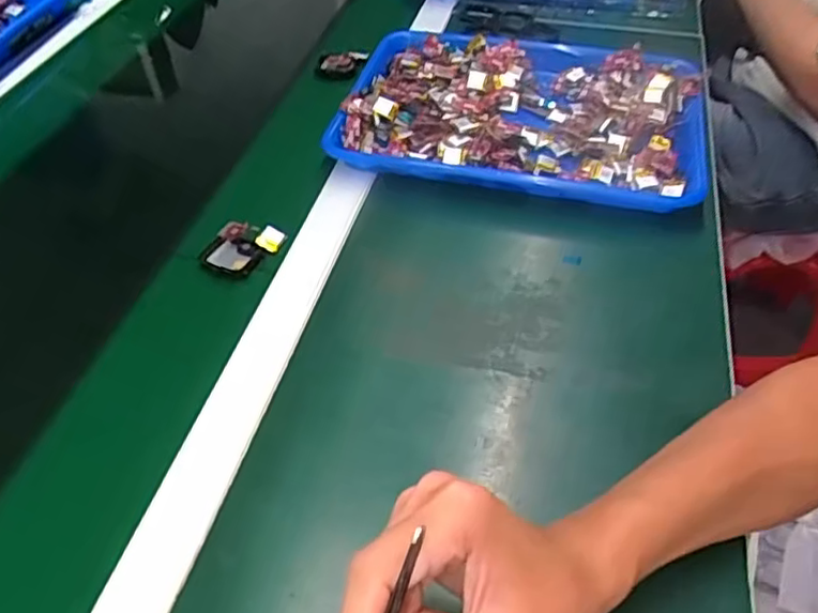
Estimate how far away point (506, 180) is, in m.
0.659
